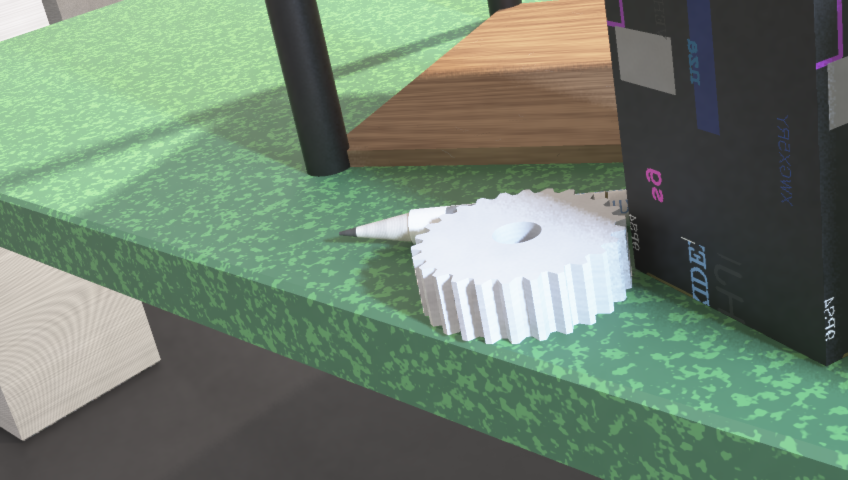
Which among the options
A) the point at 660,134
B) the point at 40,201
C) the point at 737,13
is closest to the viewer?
the point at 737,13

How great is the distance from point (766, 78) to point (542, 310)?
0.257 ft

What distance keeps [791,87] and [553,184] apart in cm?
14.5

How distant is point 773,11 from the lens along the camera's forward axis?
0.693 ft

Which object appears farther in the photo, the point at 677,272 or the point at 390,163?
the point at 390,163

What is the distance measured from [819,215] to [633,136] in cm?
6.1

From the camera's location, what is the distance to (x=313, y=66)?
1.267ft

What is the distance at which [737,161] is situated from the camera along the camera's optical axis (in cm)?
23.7

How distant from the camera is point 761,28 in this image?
21.6 cm

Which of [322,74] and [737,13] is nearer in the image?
[737,13]

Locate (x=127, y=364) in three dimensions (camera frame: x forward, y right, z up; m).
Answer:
(1.547, -0.424, -0.178)

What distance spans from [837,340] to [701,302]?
4.1cm

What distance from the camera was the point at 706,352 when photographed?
0.817 feet

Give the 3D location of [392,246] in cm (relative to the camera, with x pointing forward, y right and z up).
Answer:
(33.5, -1.0, -0.2)

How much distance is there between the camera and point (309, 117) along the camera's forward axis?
39.3cm

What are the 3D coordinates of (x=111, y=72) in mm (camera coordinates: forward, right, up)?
(627, -181, 97)

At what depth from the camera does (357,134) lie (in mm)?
419

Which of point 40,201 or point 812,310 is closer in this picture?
point 812,310

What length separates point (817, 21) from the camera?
20.3 cm

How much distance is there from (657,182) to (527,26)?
0.269m

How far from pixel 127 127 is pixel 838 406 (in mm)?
379

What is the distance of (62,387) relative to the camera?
1480mm

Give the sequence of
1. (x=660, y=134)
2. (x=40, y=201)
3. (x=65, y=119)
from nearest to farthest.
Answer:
(x=660, y=134), (x=40, y=201), (x=65, y=119)
